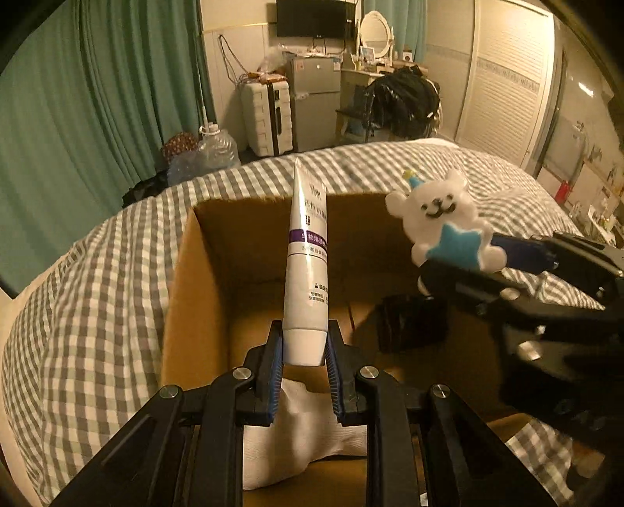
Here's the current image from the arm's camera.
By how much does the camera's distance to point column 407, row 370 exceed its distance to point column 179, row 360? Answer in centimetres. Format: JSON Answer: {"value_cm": 8.2}
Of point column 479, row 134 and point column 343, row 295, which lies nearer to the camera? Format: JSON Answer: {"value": "point column 343, row 295"}
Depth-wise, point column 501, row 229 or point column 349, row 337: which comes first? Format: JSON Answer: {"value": "point column 349, row 337"}
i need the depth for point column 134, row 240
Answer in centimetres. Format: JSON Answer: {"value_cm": 22.5}
